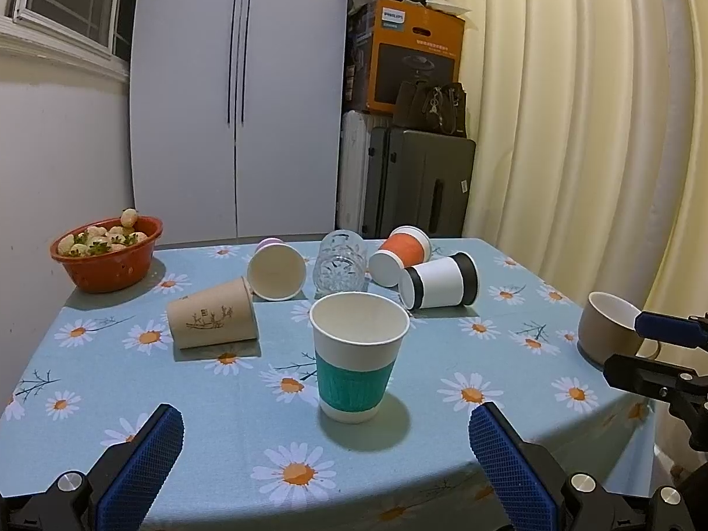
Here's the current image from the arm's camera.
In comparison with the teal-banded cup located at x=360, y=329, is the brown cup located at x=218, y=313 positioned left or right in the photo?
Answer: Left.
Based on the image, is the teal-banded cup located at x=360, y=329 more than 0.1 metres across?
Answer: No.
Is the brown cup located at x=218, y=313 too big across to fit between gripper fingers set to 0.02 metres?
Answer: Yes.
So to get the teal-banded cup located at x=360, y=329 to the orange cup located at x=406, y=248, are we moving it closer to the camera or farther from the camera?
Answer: Farther.
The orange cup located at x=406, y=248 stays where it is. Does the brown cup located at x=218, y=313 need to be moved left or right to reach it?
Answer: Right.
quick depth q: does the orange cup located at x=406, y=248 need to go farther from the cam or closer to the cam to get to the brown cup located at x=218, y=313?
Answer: Closer.
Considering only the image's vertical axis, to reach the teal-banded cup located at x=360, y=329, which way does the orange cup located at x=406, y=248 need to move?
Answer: Down.
